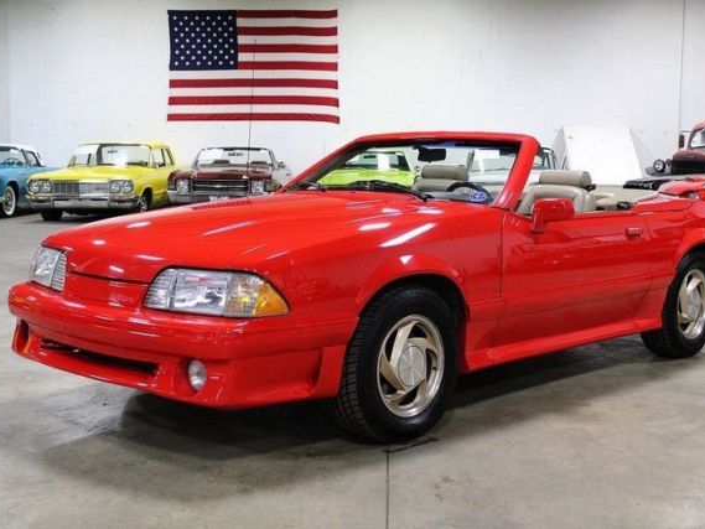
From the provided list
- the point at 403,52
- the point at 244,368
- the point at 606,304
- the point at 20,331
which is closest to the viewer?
the point at 244,368

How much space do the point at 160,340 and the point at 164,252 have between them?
336 mm

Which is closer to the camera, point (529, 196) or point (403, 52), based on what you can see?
point (529, 196)

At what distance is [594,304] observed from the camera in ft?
12.7

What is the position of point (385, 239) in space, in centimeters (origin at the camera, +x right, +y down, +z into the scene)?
(12, -9, 304)

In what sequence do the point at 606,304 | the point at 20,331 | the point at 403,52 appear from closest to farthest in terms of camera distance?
1. the point at 20,331
2. the point at 606,304
3. the point at 403,52

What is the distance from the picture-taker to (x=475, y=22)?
16759 mm

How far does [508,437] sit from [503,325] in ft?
1.59

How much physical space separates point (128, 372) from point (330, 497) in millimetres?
850

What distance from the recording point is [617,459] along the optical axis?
3036 mm

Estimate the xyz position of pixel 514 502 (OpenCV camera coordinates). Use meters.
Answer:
(0.52, 0.77, 2.64)

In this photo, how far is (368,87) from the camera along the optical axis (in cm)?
1700

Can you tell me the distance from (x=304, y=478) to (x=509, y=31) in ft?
50.5

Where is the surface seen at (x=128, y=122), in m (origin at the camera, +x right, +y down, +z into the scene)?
(-4.69, -2.98, 17.30)

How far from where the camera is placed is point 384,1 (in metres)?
16.8

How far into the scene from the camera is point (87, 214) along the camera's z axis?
584 inches

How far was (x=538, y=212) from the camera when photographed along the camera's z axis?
3.50 m

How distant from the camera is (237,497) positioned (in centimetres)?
267

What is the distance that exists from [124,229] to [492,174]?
1872mm

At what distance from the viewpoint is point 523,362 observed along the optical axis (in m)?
4.47

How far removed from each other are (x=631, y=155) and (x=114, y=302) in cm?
1454

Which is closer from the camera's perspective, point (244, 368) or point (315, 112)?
point (244, 368)
